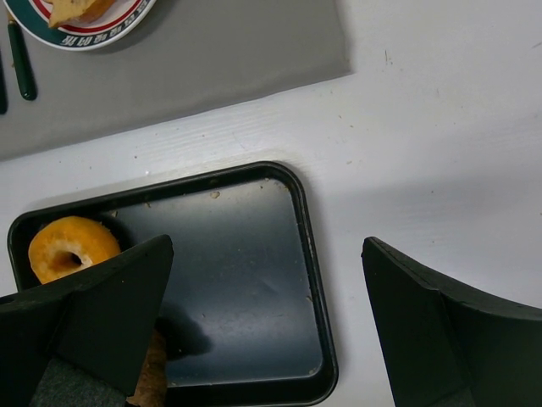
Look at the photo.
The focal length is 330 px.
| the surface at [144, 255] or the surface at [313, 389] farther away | The surface at [313, 389] |
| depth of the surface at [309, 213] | 32 cm |
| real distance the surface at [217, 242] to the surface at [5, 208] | 27 cm |
